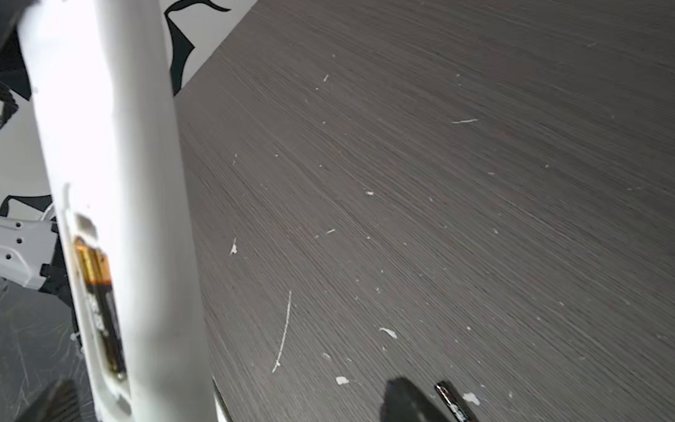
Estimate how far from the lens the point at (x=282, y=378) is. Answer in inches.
Roughly 17.3 inches
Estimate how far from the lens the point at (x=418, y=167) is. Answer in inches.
Roughly 18.5 inches
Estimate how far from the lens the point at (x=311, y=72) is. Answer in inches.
Roughly 22.8 inches
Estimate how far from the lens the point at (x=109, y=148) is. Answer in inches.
Roughly 3.2 inches
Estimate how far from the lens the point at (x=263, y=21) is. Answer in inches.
Roughly 26.0 inches
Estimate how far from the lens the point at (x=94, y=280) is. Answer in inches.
Roughly 4.1 inches
